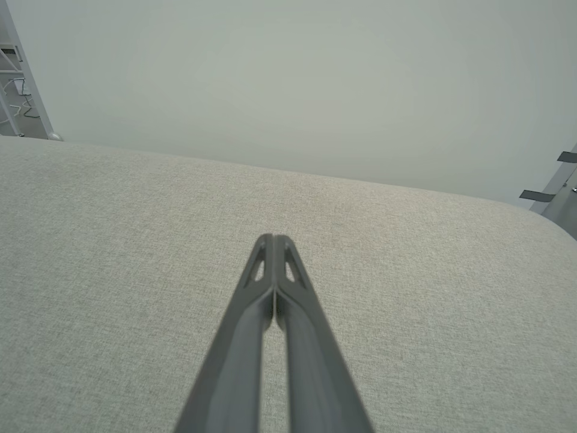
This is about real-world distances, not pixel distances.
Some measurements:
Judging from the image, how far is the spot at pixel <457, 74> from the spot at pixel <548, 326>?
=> 43.3 cm
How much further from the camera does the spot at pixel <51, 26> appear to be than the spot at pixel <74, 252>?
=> 29.7 cm
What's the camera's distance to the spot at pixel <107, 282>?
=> 24.5 cm
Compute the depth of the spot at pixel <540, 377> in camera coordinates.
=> 23.4 cm
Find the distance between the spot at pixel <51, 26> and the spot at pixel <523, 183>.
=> 104.1 cm
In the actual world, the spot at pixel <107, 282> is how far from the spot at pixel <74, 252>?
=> 5.6 cm
